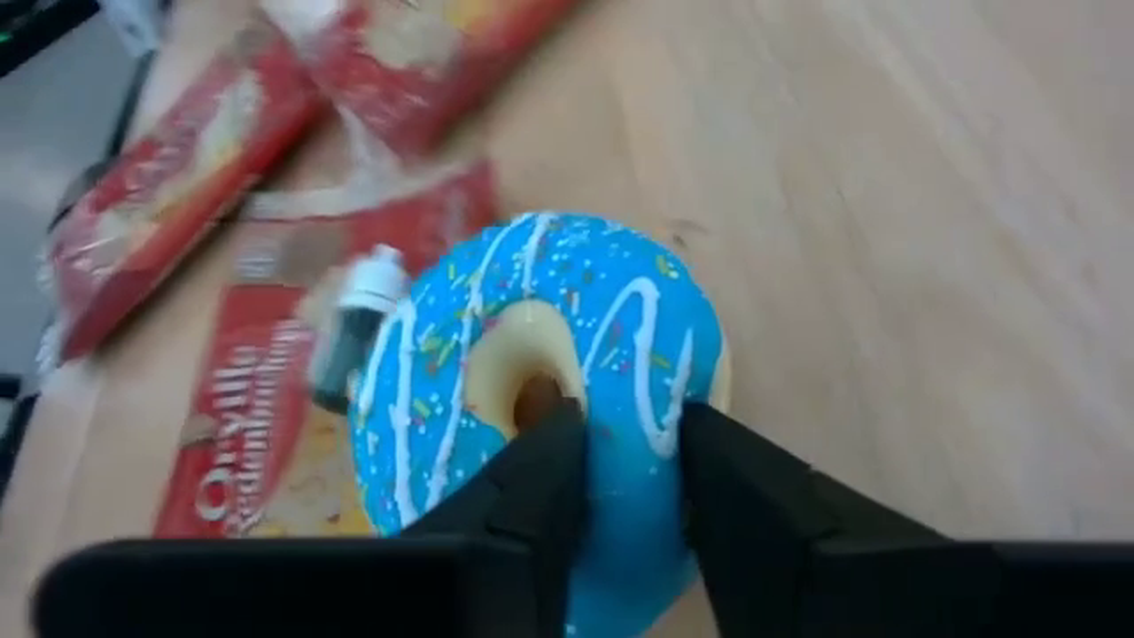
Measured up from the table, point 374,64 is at 2.0cm.
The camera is 12.7cm above the table.
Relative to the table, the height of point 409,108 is 1.6cm.
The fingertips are 2.5cm off the table.
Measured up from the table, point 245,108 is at 1.6cm.
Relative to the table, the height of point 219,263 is 0.0cm.
